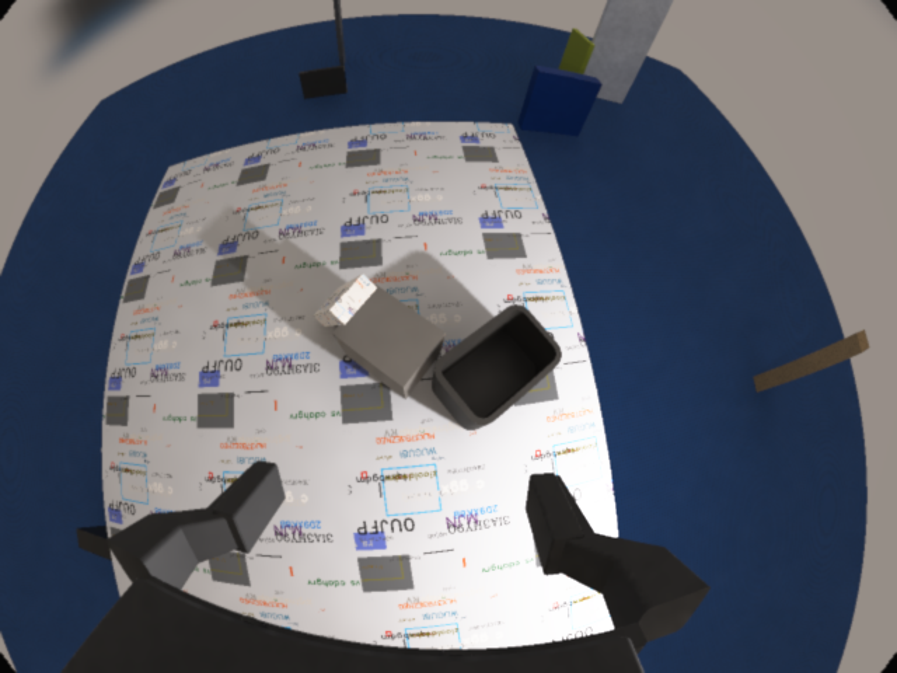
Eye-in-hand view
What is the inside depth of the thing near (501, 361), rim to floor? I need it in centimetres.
7cm
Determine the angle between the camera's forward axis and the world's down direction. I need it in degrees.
21°
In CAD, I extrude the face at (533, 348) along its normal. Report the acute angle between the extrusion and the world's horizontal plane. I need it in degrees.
0°
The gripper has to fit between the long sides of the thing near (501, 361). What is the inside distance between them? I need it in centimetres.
7cm
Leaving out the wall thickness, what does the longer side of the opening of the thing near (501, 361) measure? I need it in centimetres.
12cm
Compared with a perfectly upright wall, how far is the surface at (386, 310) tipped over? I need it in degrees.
90°
